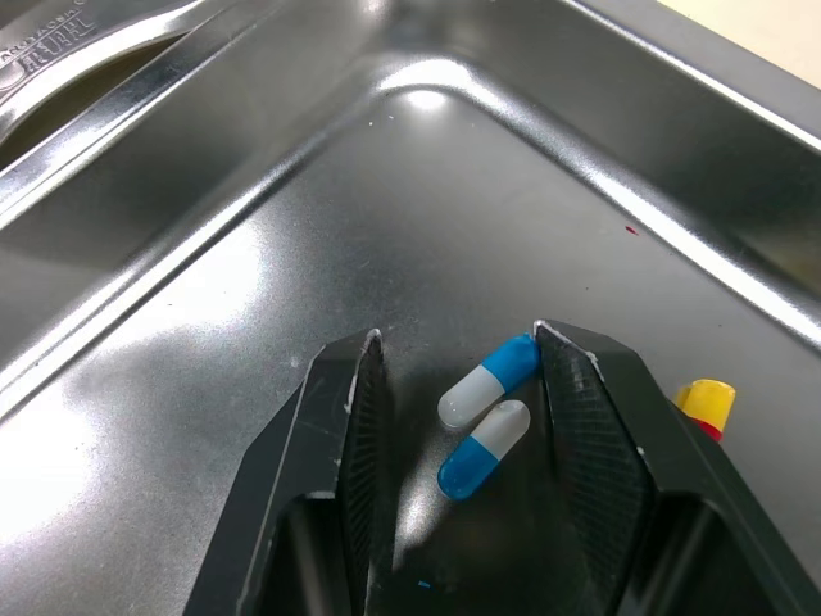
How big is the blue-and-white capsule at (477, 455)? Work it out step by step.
Real size ≈ 2.3 cm
Endpoints: (444, 494), (523, 404)
Size in the image = √((523 − 444)² + (494 − 404)²) = 120 px
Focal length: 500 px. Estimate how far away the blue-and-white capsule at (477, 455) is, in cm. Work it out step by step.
Depth = focal length × real size ÷ size in the image = 500 × 2.3 ÷ 120 = 9.6 cm
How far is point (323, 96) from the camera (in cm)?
12.4
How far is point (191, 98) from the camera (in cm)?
11.1
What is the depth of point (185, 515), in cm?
9.6
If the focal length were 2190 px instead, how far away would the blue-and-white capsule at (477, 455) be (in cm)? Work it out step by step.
Depth = focal length × real size ÷ size in the image = 2190 × 2.3 ÷ 120 = 42.0 cm
